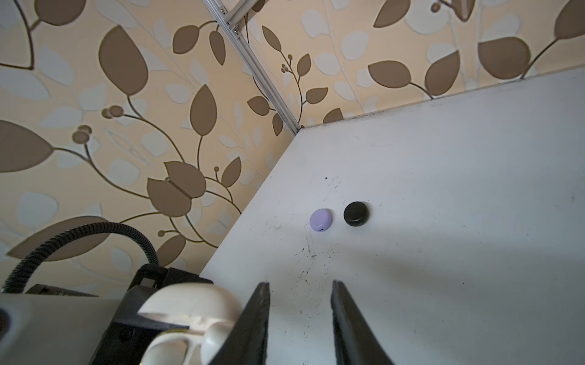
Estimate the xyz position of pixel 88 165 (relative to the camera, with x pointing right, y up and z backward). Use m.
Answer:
(-0.491, 0.024, -0.474)

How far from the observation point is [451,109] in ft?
1.510

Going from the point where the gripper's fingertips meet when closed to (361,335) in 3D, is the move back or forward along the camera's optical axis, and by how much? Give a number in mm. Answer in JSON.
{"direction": "back", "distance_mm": 30}

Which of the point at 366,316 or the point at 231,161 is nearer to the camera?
the point at 366,316

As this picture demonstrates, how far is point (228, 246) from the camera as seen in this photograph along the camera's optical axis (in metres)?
0.589

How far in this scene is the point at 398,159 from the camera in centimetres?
45.0

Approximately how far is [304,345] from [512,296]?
0.269 m

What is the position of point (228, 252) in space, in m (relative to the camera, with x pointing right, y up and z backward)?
(-0.200, -0.198, -0.571)

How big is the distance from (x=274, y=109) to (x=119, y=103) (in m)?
0.489

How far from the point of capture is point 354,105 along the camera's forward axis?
26.83 inches

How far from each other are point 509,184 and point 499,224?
6.8 cm

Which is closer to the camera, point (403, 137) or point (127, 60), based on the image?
point (403, 137)

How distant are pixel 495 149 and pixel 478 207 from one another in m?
0.117

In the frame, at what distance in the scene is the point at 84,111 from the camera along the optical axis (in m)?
0.471

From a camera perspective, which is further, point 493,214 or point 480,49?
point 480,49

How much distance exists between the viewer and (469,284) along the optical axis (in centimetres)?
25.3

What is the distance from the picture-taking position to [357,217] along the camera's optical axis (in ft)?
1.273

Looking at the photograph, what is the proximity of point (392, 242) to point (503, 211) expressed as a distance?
5.94 inches

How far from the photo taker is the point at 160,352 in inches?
3.74

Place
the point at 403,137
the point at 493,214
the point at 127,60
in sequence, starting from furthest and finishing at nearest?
the point at 127,60
the point at 403,137
the point at 493,214

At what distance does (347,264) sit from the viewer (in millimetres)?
358

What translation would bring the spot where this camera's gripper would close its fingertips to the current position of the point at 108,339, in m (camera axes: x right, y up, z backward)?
(-0.124, -0.049, -0.040)

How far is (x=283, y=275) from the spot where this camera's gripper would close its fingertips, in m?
0.352

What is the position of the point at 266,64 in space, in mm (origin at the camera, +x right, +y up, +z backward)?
(-123, 385, -748)

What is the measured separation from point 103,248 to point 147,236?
0.086 meters

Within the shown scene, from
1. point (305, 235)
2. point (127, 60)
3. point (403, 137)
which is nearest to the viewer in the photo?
point (305, 235)

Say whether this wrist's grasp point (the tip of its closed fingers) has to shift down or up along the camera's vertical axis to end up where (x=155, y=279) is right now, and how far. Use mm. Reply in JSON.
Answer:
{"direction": "down", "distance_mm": 31}
